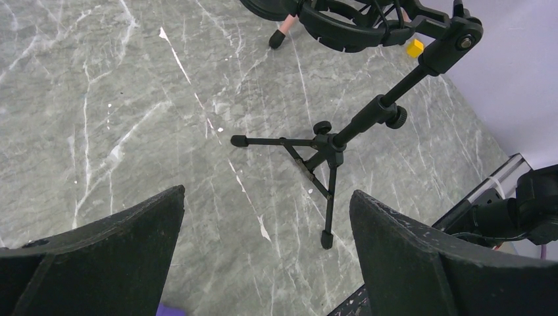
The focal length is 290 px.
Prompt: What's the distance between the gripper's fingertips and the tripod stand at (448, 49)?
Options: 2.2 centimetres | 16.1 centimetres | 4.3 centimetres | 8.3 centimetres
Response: 16.1 centimetres

